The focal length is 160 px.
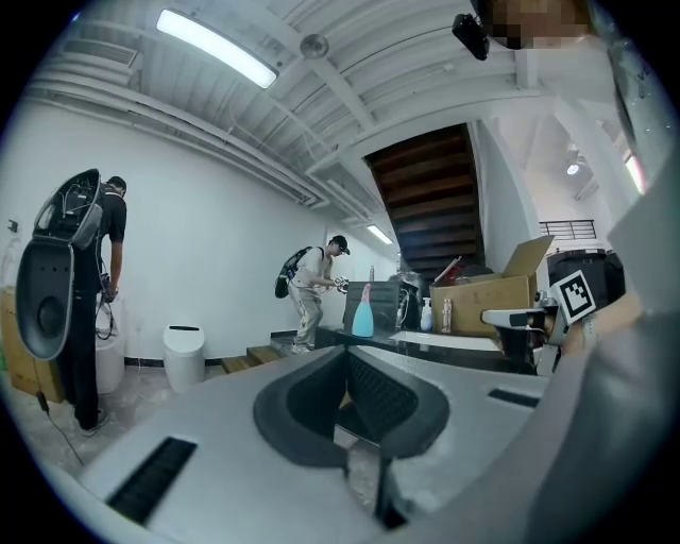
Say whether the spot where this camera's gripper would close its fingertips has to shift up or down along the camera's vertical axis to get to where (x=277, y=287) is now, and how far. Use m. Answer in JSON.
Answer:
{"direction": "down", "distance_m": 0.155}

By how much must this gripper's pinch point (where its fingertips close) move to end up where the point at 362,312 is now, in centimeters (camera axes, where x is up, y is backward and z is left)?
(-11.2, -49.7, -7.1)

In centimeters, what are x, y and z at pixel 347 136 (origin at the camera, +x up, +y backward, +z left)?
(164.0, -162.7, -6.8)

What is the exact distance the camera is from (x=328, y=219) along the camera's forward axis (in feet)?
10.53

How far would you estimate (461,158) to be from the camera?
137.1cm

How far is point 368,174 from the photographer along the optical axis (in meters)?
2.02

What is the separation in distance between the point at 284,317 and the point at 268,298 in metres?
0.39

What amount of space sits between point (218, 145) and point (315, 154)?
123.6 cm

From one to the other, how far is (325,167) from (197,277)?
6.908 feet

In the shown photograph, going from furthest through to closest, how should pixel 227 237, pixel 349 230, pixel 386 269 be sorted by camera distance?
pixel 386 269
pixel 349 230
pixel 227 237

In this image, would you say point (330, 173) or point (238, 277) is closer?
point (238, 277)

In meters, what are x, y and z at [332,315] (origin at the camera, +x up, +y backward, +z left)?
(-0.893, -3.119, 0.206)

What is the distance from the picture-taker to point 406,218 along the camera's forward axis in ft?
7.62

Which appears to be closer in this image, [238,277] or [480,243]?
[238,277]

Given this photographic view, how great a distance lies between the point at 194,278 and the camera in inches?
55.53

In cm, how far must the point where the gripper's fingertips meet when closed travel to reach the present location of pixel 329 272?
194.7

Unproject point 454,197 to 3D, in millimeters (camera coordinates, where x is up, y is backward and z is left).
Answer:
(982, -1785, -1496)

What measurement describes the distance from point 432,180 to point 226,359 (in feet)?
11.23

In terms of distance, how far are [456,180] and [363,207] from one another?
1581 mm

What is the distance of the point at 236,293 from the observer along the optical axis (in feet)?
5.85

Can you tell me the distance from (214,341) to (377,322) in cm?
185.5

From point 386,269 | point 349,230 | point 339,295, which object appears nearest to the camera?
point 339,295

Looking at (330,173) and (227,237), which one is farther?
(330,173)

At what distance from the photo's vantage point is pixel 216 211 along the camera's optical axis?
5.240 ft

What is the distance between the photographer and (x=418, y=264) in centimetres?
279.1

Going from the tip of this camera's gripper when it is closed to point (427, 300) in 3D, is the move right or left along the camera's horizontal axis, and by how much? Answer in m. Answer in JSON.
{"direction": "right", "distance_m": 0.458}

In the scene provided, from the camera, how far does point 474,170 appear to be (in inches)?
53.78
